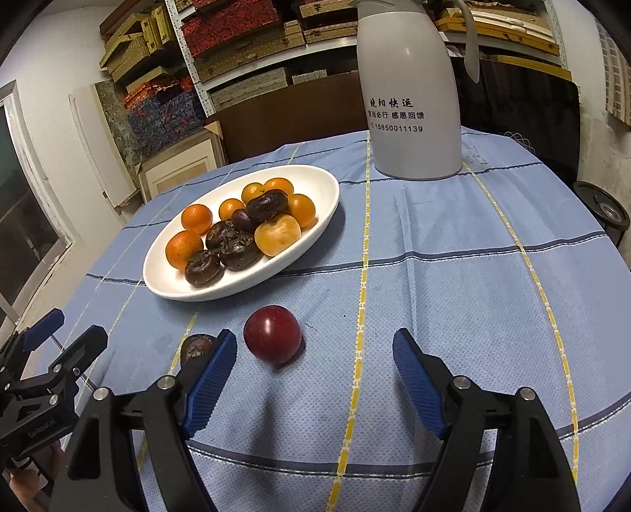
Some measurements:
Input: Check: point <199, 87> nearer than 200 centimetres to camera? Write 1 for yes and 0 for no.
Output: 1
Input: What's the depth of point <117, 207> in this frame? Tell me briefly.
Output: I'd say 111.9 centimetres.
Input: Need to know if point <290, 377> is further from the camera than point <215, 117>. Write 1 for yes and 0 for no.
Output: 0
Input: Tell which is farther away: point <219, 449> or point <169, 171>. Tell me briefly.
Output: Point <169, 171> is the farther one.
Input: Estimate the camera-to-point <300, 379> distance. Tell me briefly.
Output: I'd say 15.3 centimetres.
